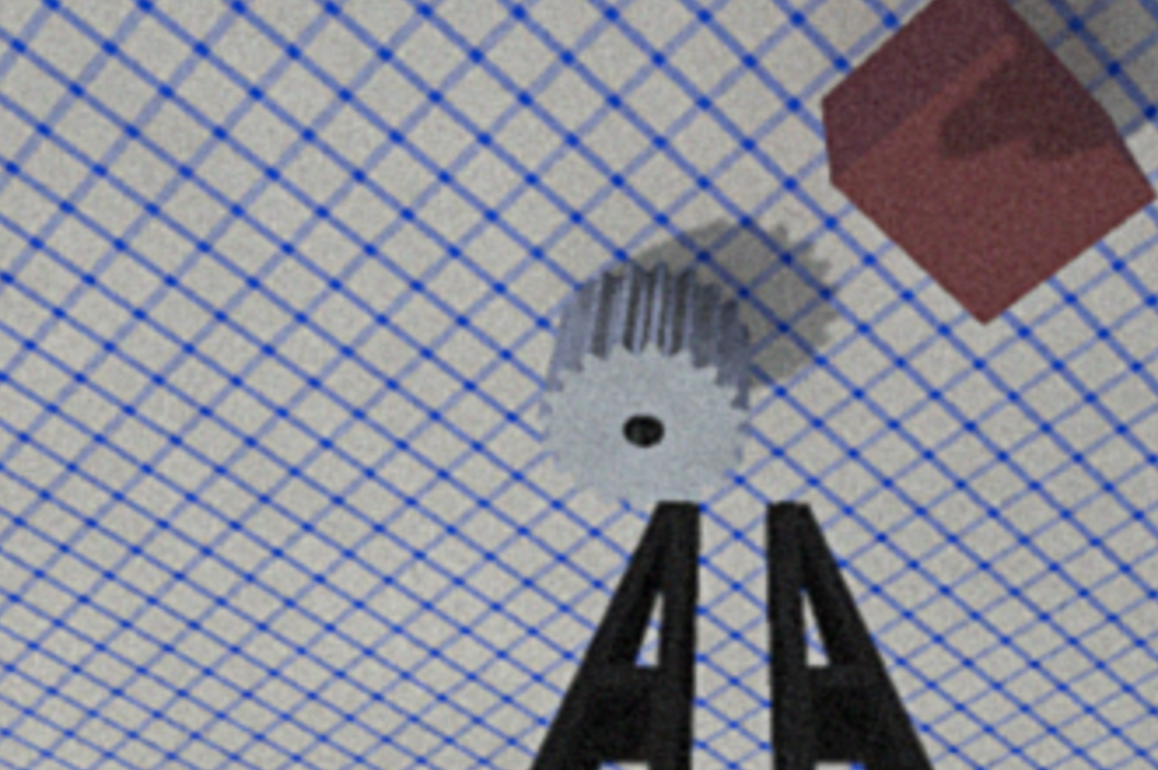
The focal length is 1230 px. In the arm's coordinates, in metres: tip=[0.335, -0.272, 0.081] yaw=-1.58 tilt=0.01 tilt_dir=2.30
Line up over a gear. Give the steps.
Gear: at (659, 369)
Going straight down, the gripper lands at: (738, 173)
Gap right in the image ≈ -0.011 m
Gap up in the image ≈ -0.021 m
Image right, in the arm's axes = (cos(yaw), sin(yaw)) = (cos(-1.58), sin(-1.58)) = (-0.009, -1.000)
Image up, in the arm's axes = (-sin(yaw), cos(yaw)) = (1.000, -0.009)
Move = gap right * image right + gap up * image up = -0.011 * (-0.009, -1.000) + (-0.021) * (1.000, -0.009) = (-0.021, 0.011) m
New position = tip + move = (0.335, -0.272) + (-0.021, 0.011) = (0.314, -0.261) m
Distance to move = sqrt((-0.021)^2 + 0.011^2) = 0.024 m
Already lined up (within 0.02 m)? 0.024 >= 0.02, so no
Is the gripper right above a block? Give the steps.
Block: at (977, 152)
Going straight down, the gripper lands at: (738, 173)
Gap right in the image ≈ 0.032 m
Gap up in the image ≈ 0.017 m
Image right, in the arm's axes = (cos(yaw), sin(yaw)) = (cos(-1.58), sin(-1.58)) = (-0.009, -1.000)
Image up, in the arm's axes = (-sin(yaw), cos(yaw)) = (1.000, -0.009)
Move = gap right * image right + gap up * image up = 0.032 * (-0.009, -1.000) + 0.017 * (1.000, -0.009) = (0.017, -0.032) m
New position = tip + move = (0.335, -0.272) + (0.017, -0.032) = (0.352, -0.304) m
Distance to move = sqrt(0.017^2 + (-0.032)^2) = 0.036 m
Lined up (within 0.02 m)? 0.036 >= 0.02, so no
